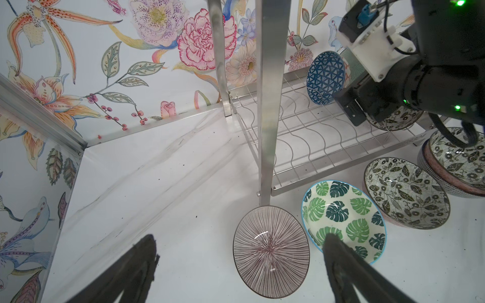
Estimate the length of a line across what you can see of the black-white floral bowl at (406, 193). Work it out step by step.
Real size ≈ 9.9 cm
Opposite edges: (394, 220), (419, 167)
Apparent size = sqrt((419 - 394)^2 + (220 - 167)^2) = 59 px
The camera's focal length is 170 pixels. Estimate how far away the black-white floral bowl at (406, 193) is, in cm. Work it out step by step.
Depth = focal length * real size / apparent size = 170 * 9.9 / 59 = 28.5 cm
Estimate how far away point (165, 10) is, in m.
0.371
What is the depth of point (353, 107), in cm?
27.6
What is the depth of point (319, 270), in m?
0.281
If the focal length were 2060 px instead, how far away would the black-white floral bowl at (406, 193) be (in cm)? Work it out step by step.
Depth = focal length * real size / apparent size = 2060 * 9.9 / 59 = 345.7 cm
